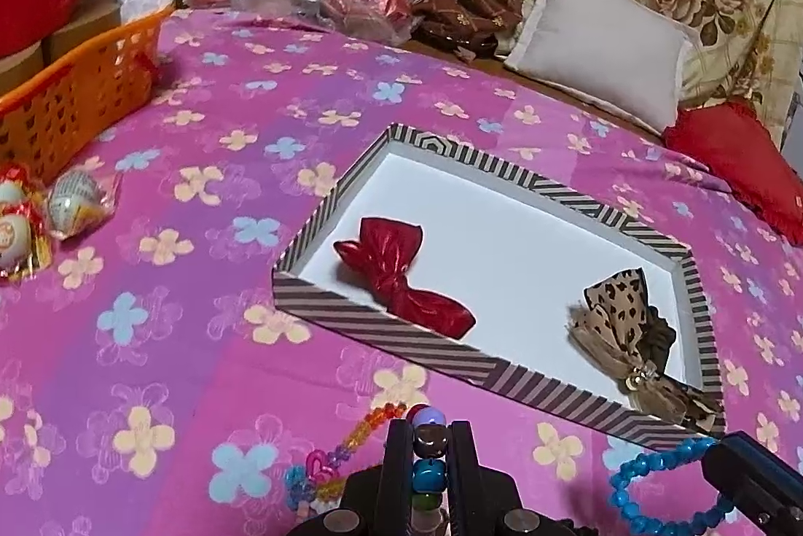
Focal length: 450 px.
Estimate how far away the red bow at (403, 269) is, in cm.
32.1
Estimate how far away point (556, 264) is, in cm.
38.2
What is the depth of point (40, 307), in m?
0.236
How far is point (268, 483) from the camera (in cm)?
22.0
